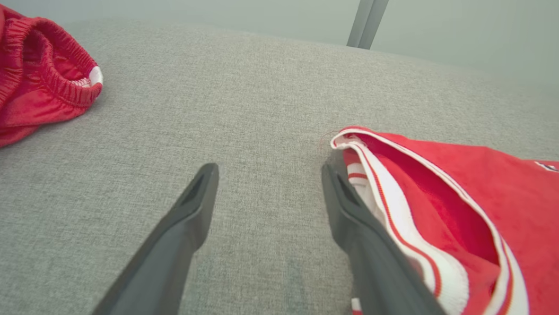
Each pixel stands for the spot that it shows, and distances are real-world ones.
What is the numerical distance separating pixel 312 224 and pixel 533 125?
29.8 centimetres

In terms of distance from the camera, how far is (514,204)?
158 millimetres

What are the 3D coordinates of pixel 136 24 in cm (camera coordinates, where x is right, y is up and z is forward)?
(-20.4, 18.9, 35.0)

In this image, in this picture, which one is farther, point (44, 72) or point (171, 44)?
point (171, 44)

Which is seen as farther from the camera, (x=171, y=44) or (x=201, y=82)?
(x=171, y=44)

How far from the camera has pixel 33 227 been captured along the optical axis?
0.13 metres

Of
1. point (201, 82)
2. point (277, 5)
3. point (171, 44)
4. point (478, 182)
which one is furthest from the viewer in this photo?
point (277, 5)

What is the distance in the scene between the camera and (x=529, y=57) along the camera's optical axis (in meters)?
0.73

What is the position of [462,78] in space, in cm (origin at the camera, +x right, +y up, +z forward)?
(25.1, 10.9, 36.6)

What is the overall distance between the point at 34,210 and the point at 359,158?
203 millimetres

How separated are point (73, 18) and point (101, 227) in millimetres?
810

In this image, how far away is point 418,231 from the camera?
13.8 cm

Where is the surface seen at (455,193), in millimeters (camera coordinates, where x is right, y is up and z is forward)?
(101, -20, 153)

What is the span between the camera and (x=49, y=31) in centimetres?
18.7

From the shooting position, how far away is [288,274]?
0.14 metres

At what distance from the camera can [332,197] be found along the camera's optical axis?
0.09 metres

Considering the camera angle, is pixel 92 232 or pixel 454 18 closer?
pixel 92 232

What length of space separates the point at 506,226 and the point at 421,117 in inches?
5.40

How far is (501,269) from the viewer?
122 mm

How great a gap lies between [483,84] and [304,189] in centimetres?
34.1

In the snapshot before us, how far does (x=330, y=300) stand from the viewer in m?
0.14

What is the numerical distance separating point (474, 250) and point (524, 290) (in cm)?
2.4

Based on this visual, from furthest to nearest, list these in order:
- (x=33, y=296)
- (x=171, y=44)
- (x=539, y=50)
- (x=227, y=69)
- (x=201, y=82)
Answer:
(x=539, y=50)
(x=171, y=44)
(x=227, y=69)
(x=201, y=82)
(x=33, y=296)
